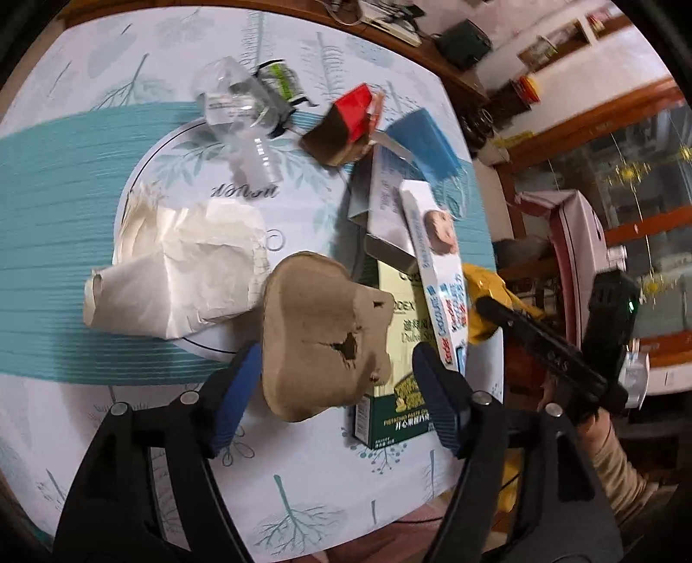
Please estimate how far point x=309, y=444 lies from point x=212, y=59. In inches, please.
About 14.6 inches.
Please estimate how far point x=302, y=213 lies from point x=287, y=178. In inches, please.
About 1.3 inches.
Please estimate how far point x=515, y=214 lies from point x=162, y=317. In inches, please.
About 86.4 inches.
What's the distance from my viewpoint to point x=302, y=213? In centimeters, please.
About 20.7 centimeters.
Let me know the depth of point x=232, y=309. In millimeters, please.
About 157 millimeters.
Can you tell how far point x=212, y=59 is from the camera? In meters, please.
About 0.185 meters.
